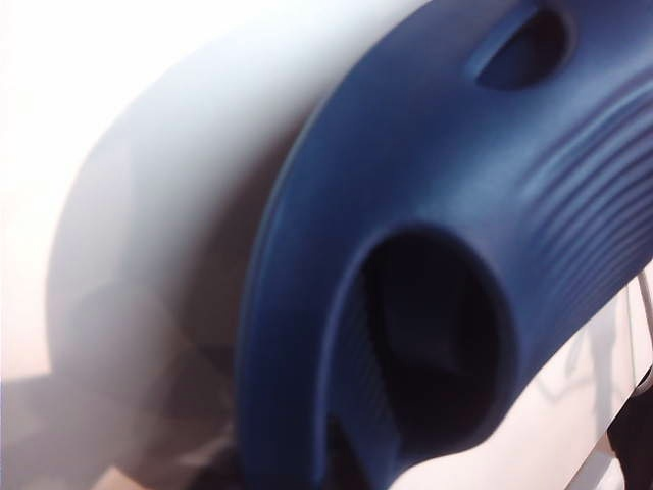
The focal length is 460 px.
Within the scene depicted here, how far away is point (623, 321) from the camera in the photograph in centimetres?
43.9

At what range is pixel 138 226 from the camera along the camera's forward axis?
11.8cm

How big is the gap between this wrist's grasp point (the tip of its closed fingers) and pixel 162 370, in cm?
4.9

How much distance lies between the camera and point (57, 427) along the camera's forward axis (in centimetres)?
11.0

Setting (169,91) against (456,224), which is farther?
(169,91)

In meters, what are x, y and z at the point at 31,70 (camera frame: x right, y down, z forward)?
(-0.064, -0.037, 0.098)

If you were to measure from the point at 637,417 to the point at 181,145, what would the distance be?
0.528 metres

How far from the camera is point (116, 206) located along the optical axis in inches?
4.46

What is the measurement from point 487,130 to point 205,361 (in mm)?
98

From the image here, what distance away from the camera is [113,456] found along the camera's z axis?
0.120 metres

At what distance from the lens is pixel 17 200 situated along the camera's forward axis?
9.9cm

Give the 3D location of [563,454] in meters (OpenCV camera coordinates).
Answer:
(0.180, 0.164, 0.366)

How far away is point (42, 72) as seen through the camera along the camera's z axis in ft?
0.325

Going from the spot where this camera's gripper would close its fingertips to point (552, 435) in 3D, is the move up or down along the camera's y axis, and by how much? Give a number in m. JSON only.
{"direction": "down", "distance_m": 0.102}

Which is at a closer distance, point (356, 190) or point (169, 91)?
point (356, 190)

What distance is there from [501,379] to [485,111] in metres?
0.068

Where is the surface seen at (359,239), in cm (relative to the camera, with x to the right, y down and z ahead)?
(0.5, -0.1, 9.5)

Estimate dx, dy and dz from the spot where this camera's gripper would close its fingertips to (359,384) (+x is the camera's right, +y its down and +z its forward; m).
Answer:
(0.016, -0.002, 0.024)

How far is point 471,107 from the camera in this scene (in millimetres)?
103

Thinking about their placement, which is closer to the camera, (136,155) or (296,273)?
(296,273)

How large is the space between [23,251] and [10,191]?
1.3 centimetres

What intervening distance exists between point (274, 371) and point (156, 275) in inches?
2.02

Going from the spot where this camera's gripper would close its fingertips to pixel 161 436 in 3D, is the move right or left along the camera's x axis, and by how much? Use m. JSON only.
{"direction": "left", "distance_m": 0.038}

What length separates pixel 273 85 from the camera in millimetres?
140

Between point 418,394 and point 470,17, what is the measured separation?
98mm
